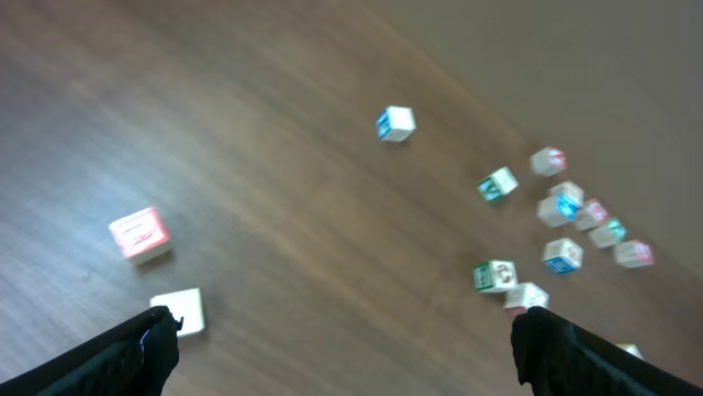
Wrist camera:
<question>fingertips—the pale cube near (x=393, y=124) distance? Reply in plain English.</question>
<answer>The fingertips are 0.337 metres from the pale cube near (x=393, y=124).</answer>
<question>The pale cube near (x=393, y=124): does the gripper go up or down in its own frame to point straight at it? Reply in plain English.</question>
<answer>In the gripper's own frame, pointing straight at the pale cube near (x=393, y=124) requires the gripper to move down.</answer>
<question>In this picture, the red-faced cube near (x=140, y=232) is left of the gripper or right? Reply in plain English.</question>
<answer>Left.</answer>
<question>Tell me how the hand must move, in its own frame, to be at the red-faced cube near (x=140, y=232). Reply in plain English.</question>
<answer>The hand-frame displacement from the fingertips to the red-faced cube near (x=140, y=232) is 0.156 metres left, 0.064 metres down and 0.151 metres forward.</answer>
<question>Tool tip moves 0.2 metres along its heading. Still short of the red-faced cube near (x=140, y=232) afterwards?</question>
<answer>No.</answer>
